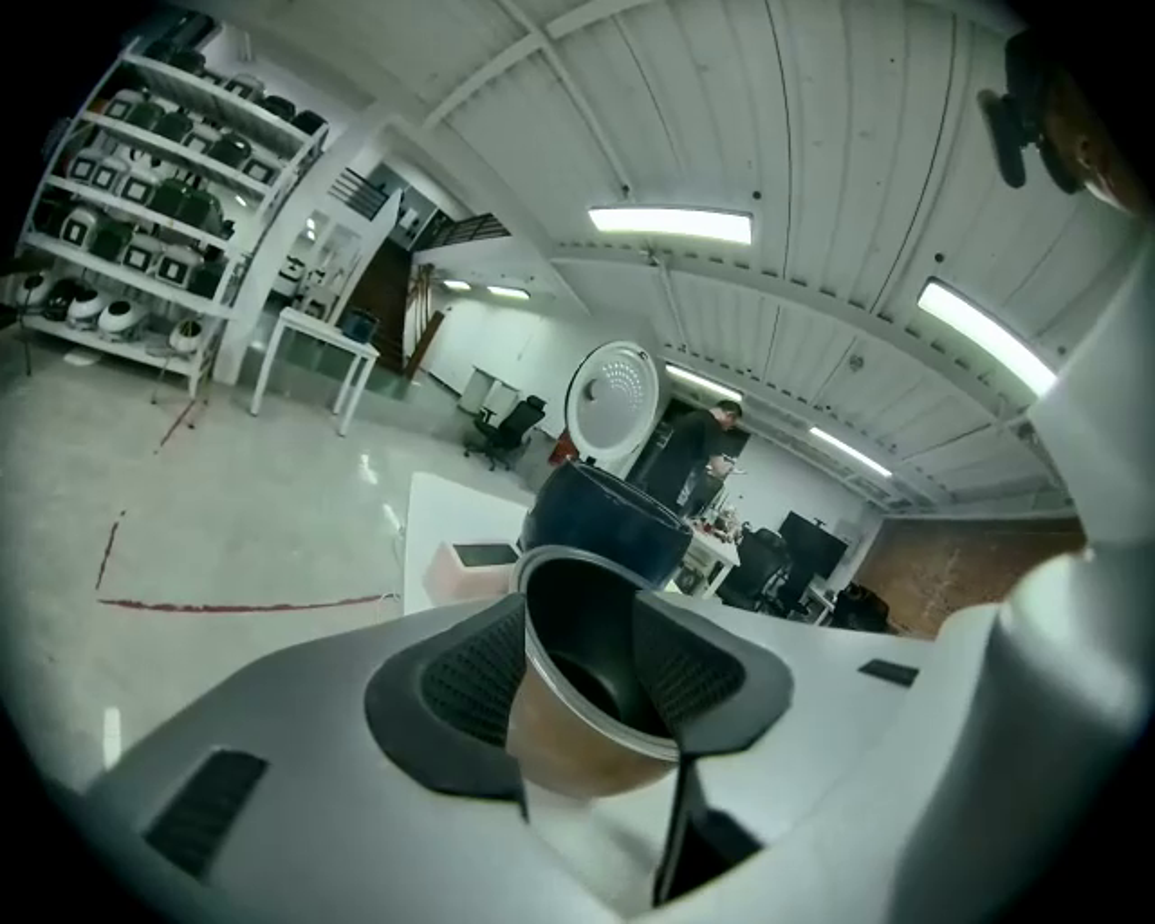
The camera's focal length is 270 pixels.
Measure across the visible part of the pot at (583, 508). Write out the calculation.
Real size ≈ 25.1 cm
Edges: (536, 500), (688, 546)
Size in the image = √((688 − 536)² + (546 − 500)²) = 159 px
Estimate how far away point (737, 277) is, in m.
1.805
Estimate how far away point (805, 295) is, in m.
1.517
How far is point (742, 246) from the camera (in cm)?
156.8
